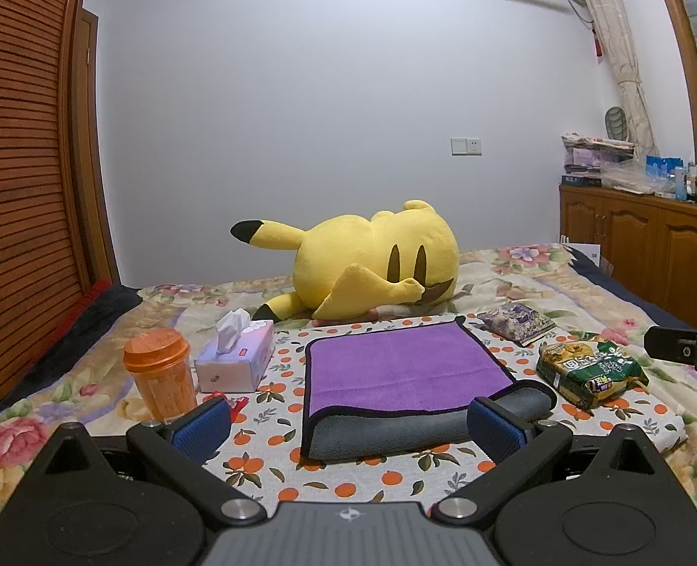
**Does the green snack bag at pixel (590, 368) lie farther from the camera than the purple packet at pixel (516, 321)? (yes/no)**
No.

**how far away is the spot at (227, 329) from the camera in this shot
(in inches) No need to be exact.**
20

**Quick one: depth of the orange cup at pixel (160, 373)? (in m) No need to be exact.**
0.36

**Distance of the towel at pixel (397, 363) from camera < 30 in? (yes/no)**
Yes.

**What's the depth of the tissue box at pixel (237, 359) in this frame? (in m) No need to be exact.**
0.51

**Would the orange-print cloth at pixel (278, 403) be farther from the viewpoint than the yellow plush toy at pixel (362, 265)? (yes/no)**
No.

